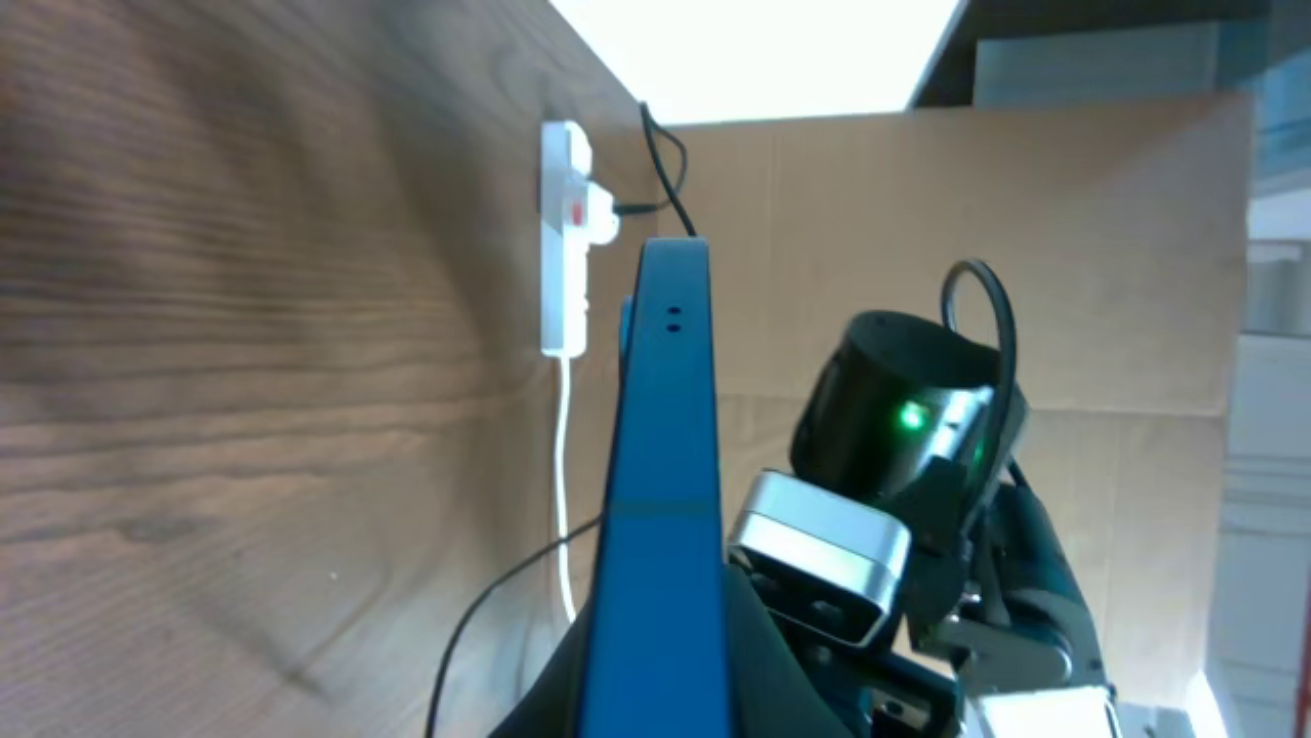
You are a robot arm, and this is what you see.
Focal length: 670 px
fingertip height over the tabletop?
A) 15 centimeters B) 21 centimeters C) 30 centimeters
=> B
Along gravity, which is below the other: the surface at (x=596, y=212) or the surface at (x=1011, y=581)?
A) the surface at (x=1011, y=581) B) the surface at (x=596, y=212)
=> B
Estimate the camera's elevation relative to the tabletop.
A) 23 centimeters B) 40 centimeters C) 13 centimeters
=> A
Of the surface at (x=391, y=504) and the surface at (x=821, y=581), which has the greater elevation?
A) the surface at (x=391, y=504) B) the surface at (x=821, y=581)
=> B
